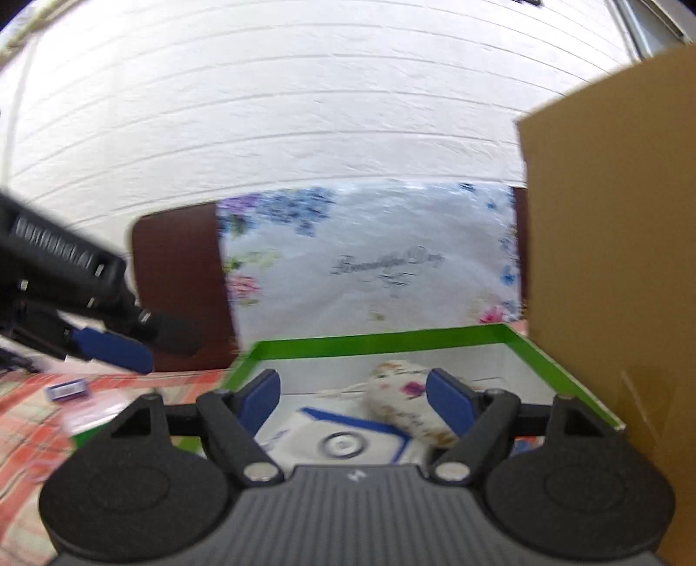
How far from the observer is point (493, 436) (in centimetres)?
6.8

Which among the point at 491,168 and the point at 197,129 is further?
the point at 491,168

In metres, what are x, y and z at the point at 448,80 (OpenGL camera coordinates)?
(0.162, 0.390, -0.462)

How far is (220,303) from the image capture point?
44.0cm

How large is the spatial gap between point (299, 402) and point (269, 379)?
8.56 inches

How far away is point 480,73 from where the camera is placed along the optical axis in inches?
18.45

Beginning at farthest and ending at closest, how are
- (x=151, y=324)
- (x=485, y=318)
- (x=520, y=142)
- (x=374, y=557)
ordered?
(x=485, y=318)
(x=520, y=142)
(x=151, y=324)
(x=374, y=557)

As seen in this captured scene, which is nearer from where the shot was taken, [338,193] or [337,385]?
[337,385]

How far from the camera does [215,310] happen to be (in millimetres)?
441

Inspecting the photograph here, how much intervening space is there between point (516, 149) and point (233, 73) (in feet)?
1.692

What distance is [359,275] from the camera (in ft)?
1.535

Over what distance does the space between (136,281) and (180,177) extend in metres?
0.175

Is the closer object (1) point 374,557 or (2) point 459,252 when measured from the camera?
(1) point 374,557

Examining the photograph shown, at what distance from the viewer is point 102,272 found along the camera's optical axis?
8.9 centimetres

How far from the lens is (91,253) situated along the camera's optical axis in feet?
0.279

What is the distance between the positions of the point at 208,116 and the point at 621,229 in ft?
1.742

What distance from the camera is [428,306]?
0.495 metres

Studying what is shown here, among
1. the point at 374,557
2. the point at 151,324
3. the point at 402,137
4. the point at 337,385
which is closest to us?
the point at 374,557

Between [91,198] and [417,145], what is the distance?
558 millimetres

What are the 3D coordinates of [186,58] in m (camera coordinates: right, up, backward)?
(-0.288, 0.409, -0.376)

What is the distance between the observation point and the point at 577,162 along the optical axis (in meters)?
0.169

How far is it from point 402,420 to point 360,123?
43.4cm

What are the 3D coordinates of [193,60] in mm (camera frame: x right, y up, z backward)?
(-274, 403, -379)
